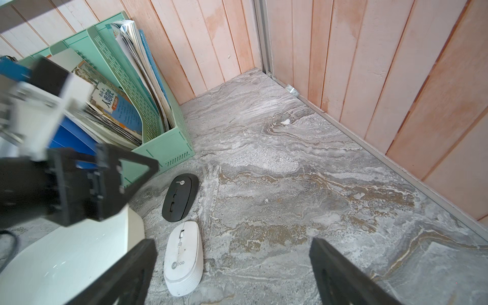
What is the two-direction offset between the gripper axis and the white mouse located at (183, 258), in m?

left 0.077 m and down 0.164 m

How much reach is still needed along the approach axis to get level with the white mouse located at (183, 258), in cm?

9.9 cm

